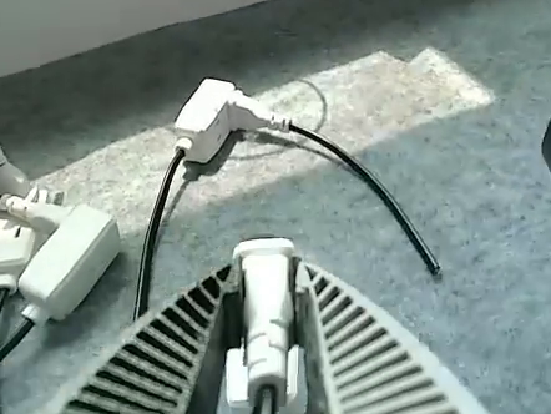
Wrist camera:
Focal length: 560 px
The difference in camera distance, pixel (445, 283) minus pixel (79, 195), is -2 inches.
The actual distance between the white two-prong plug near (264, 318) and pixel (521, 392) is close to 6 inches.
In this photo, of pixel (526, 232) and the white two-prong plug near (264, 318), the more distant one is pixel (526, 232).
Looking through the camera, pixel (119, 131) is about 14 inches away.
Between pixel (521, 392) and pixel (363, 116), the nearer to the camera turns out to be pixel (521, 392).
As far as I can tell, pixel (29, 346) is 10 inches from the camera.
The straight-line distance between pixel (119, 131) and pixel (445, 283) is 9 inches.
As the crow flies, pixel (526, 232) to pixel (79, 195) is 9 inches.
